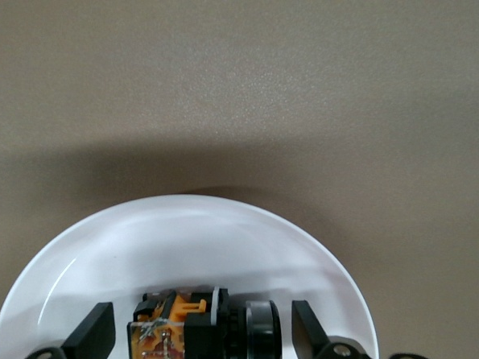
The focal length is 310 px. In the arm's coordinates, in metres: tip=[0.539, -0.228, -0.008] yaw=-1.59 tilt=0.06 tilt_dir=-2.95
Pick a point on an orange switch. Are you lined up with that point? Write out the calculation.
Orange switch: pixel (197, 337)
Going straight down, the gripper lands at: (202, 307)
Error right in the picture: about 0.000 m
Error up in the picture: about 0.004 m
Picture right, in the arm's axes = (cos(yaw), sin(yaw)) = (cos(-1.59), sin(-1.59)) = (-0.019, -1.000)
Picture up, in the arm's axes = (-sin(yaw), cos(yaw)) = (1.000, -0.019)
Move = error right * picture right + error up * picture up = 0.000 * (-0.019, -1.000) + 0.004 * (1.000, -0.019) = (0.004, 0.000) m
Target = tip + move = (0.539, -0.228) + (0.004, 0.000) = (0.543, -0.228) m
Distance to move = sqrt(0.004^2 + 0.000^2) = 0.004 m
Lined up (within 0.02 m)? 0.004 < 0.02, so yes
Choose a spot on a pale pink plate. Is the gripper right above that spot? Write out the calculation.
Pale pink plate: pixel (189, 241)
Going straight down, the gripper lands at: (202, 307)
Error right in the picture: about -0.005 m
Error up in the picture: about 0.039 m
Picture right, in the arm's axes = (cos(yaw), sin(yaw)) = (cos(-1.59), sin(-1.59)) = (-0.019, -1.000)
Picture up, in the arm's axes = (-sin(yaw), cos(yaw)) = (1.000, -0.019)
Move = error right * picture right + error up * picture up = -0.005 * (-0.019, -1.000) + 0.039 * (1.000, -0.019) = (0.039, 0.004) m
Target = tip + move = (0.539, -0.228) + (0.039, 0.004) = (0.578, -0.224) m
Distance to move = sqrt(0.039^2 + 0.004^2) = 0.039 m
Lined up (within 0.02 m)? 0.039 >= 0.02, so no
